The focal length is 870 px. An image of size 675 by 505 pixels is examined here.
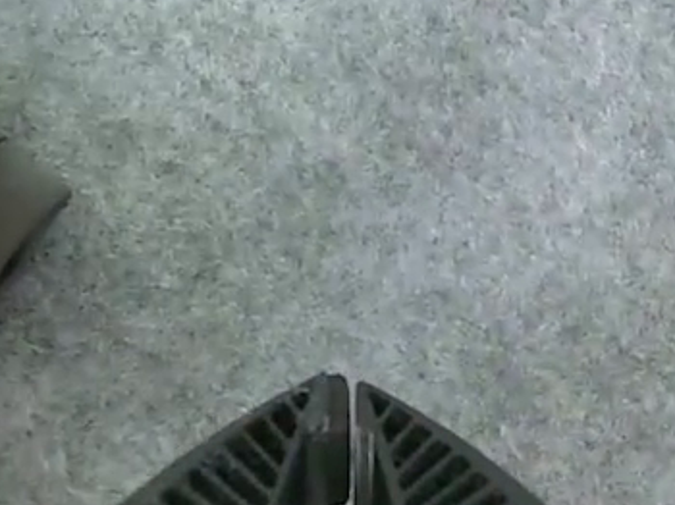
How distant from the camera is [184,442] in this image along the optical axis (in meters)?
0.227

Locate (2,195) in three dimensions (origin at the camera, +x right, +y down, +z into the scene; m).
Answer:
(-0.081, -0.014, 0.218)

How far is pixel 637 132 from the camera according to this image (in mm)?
254

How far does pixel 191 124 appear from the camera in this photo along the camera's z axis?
22.9 cm

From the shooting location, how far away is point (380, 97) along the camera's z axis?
239mm

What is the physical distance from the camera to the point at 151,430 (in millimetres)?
226

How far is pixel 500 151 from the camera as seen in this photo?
0.806 feet

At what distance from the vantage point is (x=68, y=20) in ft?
0.737

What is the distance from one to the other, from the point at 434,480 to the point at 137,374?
0.133 m

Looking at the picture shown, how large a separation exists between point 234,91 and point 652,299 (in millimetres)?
134

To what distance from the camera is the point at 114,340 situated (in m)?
0.224

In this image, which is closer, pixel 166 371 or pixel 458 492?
pixel 458 492

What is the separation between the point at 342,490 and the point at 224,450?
0.85 inches

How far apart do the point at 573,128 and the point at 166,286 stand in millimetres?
123

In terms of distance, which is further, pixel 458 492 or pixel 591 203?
pixel 591 203

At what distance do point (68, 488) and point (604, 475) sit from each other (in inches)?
5.71

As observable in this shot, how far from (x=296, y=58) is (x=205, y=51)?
0.024m

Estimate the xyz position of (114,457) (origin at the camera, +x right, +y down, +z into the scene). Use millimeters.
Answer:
(-56, 51, 223)

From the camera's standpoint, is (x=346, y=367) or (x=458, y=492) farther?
(x=346, y=367)

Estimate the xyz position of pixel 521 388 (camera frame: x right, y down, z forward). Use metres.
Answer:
(0.052, 0.038, 0.244)

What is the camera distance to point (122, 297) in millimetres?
225
